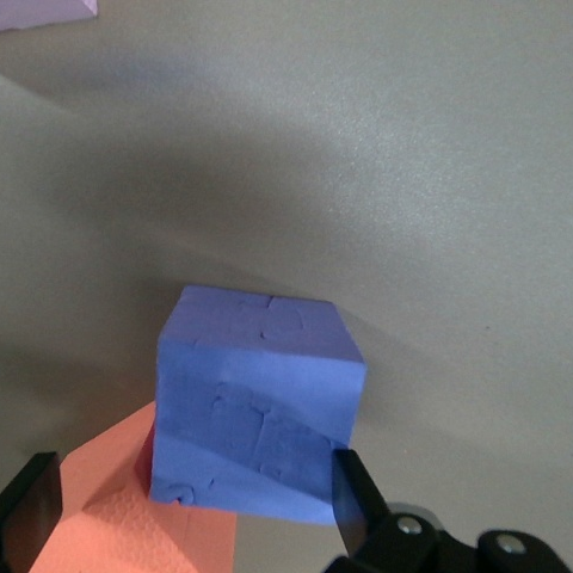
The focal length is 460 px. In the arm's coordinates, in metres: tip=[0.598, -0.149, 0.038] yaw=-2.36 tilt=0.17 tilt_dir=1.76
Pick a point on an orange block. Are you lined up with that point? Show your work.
Orange block: pixel (131, 519)
Spot straight below the gripper: (198, 456)
Gap right in the image ~ -0.019 m
Gap up in the image ~ -0.011 m
Image right, in the arm's axes = (cos(yaw), sin(yaw)) = (cos(-2.36), sin(-2.36)) = (-0.710, -0.704)
Image up, in the arm's axes = (-sin(yaw), cos(yaw)) = (0.704, -0.710)
Move = gap right * image right + gap up * image up = -0.019 * (-0.710, -0.704) + (-0.011) * (0.704, -0.710) = (0.006, 0.021) m
Goal = tip + move = (0.598, -0.149) + (0.006, 0.021) = (0.604, -0.128) m
Distance to move = sqrt(0.006**2 + 0.021**2) = 0.022 m
Lined up (within 0.02 m)? 0.022 >= 0.02, so no
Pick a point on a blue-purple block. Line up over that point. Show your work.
Blue-purple block: pixel (250, 395)
Spot straight below the gripper: (198, 456)
Gap right in the image ~ 0.019 m
Gap up in the image ~ 0.033 m
Image right, in the arm's axes = (cos(yaw), sin(yaw)) = (cos(-2.36), sin(-2.36)) = (-0.710, -0.704)
Image up, in the arm's axes = (-sin(yaw), cos(yaw)) = (0.704, -0.710)
Move = gap right * image right + gap up * image up = 0.019 * (-0.710, -0.704) + 0.033 * (0.704, -0.710) = (0.010, -0.037) m
Goal = tip + move = (0.598, -0.149) + (0.010, -0.037) = (0.608, -0.186) m
Distance to move = sqrt(0.010**2 + (-0.037)**2) = 0.038 m
Lined up before the move (within 0.02 m)? 0.038 >= 0.02, so no
